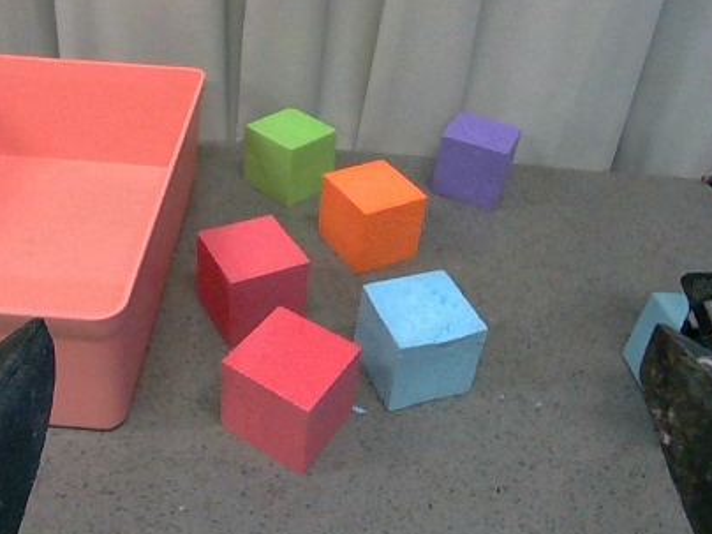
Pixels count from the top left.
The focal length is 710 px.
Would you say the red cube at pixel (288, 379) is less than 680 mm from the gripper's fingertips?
yes
